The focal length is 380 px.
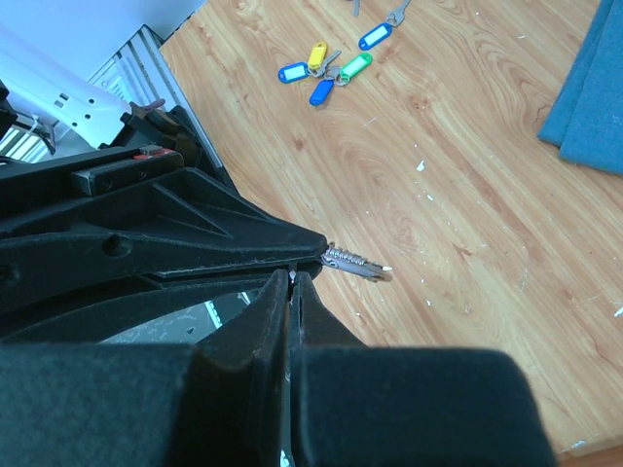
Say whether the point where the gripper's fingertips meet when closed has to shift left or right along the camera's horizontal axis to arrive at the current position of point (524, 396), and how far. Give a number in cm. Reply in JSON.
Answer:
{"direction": "right", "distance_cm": 2.5}

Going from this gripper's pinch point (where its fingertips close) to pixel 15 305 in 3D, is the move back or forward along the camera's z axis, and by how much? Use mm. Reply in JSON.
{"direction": "back", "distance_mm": 34}

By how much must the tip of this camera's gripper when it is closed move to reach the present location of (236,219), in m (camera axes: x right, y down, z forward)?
(-0.027, -0.025, 0.026)

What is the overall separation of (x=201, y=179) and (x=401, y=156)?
1.156 feet

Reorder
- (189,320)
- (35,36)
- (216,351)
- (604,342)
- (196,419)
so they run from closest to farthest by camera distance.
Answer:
(196,419), (216,351), (604,342), (189,320), (35,36)

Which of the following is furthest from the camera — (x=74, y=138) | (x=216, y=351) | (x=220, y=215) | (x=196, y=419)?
(x=74, y=138)

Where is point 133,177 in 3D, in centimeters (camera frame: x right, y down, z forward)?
(-7.5, -2.3, 16.1)

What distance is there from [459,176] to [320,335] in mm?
418

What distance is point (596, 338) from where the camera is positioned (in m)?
0.38

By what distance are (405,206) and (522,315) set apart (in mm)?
177

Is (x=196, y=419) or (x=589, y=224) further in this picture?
(x=589, y=224)

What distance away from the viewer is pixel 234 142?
1.929 ft

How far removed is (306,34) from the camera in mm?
569

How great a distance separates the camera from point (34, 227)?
123 millimetres

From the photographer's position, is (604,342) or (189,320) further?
(189,320)

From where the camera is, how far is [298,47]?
22.48 inches

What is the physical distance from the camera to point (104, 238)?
0.13 meters

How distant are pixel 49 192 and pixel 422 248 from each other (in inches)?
15.46

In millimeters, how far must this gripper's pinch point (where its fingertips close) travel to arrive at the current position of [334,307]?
347

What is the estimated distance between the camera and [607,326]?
37.5cm

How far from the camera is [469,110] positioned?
45.9 cm

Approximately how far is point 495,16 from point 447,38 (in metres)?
0.06

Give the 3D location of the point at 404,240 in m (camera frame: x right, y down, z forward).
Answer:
(0.118, 0.012, 0.465)

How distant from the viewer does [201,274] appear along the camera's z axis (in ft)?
0.50

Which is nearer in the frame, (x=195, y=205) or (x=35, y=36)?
(x=195, y=205)

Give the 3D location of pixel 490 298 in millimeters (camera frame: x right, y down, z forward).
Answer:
(202, 75, 419)

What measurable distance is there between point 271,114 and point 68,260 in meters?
0.48
